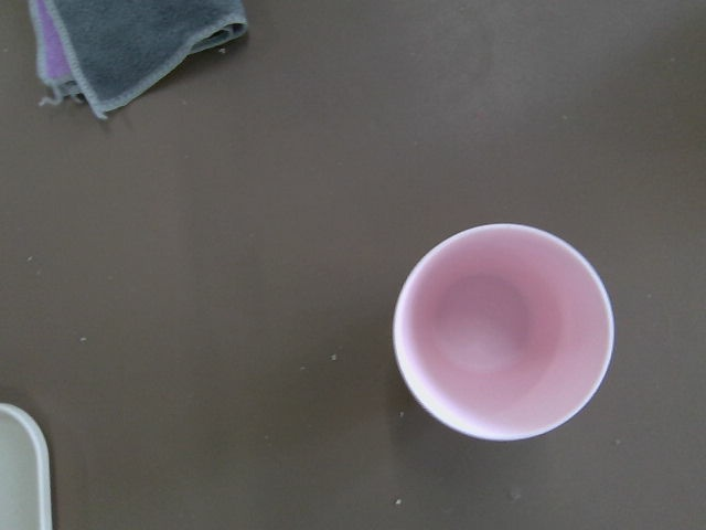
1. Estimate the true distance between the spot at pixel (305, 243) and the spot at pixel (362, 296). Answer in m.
0.043 m
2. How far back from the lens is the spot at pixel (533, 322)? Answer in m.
0.256 m
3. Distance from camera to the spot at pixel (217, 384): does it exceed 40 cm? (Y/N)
N
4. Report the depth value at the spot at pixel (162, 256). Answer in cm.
29.6 cm
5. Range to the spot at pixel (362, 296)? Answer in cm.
27.6 cm
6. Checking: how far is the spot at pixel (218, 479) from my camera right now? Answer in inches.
11.2 in
